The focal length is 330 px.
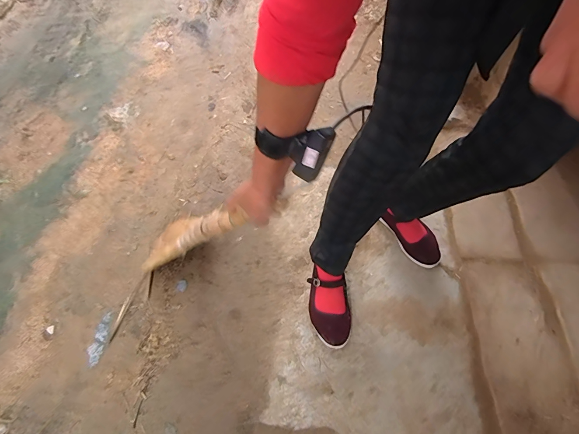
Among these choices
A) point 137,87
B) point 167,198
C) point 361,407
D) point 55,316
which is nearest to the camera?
point 361,407

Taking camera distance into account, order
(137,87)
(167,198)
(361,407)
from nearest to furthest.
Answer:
(361,407) < (167,198) < (137,87)

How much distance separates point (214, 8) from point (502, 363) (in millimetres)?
1718

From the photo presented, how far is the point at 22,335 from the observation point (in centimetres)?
80.2

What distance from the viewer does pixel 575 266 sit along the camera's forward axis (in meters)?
0.879

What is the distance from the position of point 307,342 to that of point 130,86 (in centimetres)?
111.8

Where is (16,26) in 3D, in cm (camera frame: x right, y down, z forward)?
(-117.4, -81.8, 143.2)

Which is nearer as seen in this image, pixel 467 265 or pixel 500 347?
pixel 500 347

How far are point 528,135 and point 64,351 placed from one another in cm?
101.6

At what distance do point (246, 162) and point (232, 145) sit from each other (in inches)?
3.96

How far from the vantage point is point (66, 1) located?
1.545 meters

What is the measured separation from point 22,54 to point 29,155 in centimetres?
61.0

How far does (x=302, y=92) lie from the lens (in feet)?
1.192

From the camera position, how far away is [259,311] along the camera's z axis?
0.804 m

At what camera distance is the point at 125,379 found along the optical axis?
745mm

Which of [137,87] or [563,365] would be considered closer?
[563,365]

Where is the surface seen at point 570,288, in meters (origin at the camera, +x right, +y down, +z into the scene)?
(0.706, 0.178, 0.835)

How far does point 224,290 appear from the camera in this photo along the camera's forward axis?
83.9 centimetres

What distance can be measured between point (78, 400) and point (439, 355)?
80.8cm

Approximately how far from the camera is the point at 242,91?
3.997 feet

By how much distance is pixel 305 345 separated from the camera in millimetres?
768

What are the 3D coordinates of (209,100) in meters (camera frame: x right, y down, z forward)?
(-0.289, -0.418, 1.197)

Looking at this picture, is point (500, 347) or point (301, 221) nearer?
point (500, 347)
